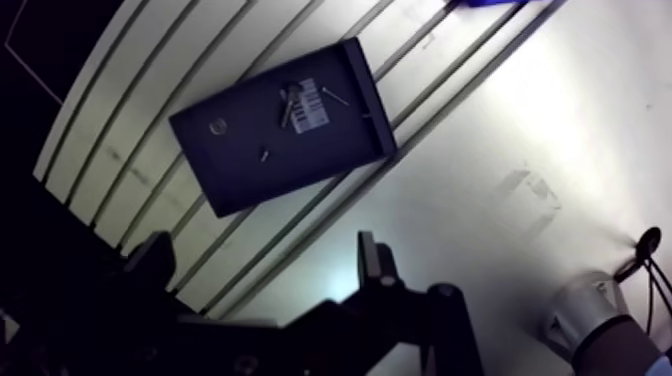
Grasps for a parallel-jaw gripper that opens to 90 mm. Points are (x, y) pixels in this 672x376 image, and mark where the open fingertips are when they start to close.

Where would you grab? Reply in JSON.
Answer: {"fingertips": [[300, 169], [309, 189]]}

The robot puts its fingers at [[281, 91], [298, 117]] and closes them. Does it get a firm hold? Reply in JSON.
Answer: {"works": false, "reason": "slips"}

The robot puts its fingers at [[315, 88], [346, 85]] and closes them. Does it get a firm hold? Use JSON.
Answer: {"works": false, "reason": "misses"}

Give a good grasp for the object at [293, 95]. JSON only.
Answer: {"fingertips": [[274, 105], [305, 103]]}

